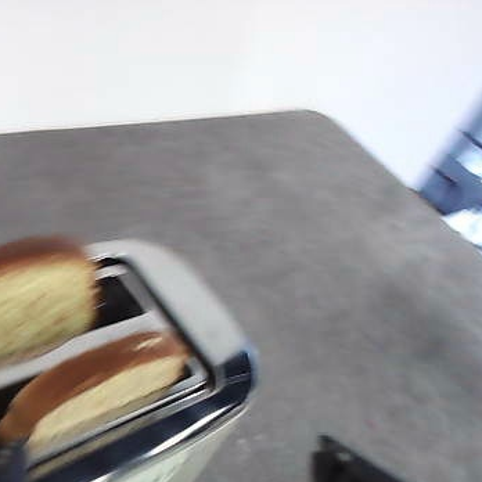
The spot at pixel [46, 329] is 7 in above the work surface.
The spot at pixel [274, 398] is 0 in above the work surface.
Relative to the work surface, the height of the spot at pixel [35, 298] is 8 in.
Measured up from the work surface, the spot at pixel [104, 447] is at 7 in.
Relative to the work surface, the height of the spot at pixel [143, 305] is 7 in.
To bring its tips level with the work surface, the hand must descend 14 in.
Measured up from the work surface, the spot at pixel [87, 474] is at 7 in.
